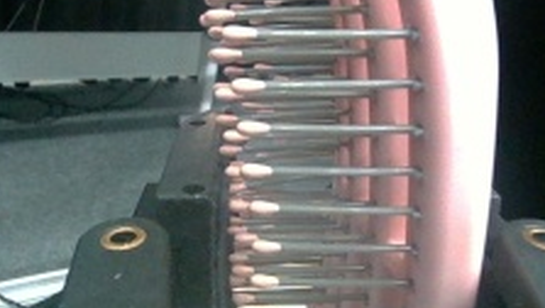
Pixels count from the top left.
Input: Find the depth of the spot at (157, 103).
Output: Roughly 2064 millimetres from the viewpoint.
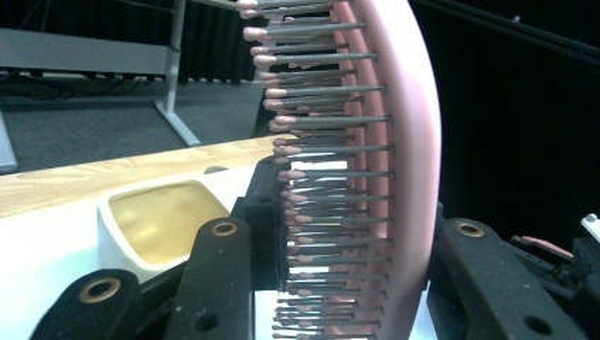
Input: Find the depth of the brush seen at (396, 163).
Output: Roughly 67 millimetres from the viewpoint.
